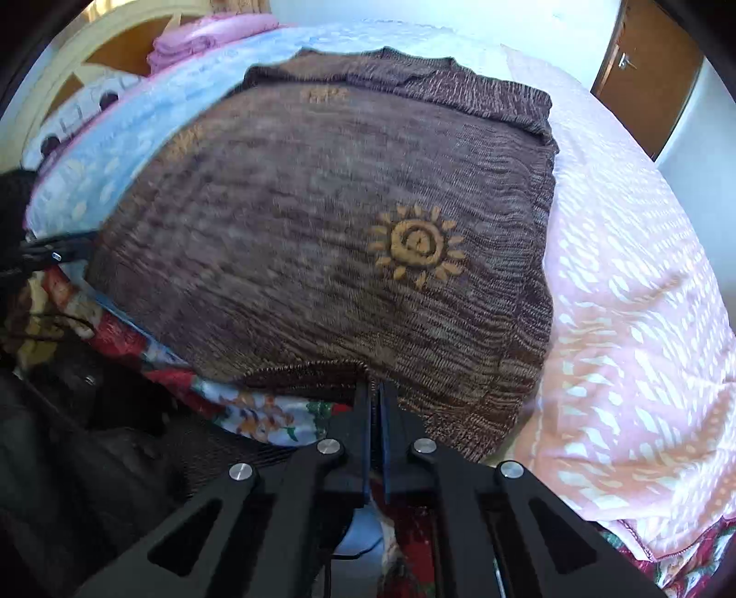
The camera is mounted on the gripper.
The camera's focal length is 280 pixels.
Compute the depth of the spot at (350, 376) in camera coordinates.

0.123 m

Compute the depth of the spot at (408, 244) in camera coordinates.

0.160 m

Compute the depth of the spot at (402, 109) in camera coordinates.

0.228 m

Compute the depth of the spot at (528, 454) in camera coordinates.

0.103 m

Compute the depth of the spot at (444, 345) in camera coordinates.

0.136 m

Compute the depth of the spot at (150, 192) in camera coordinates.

0.198 m

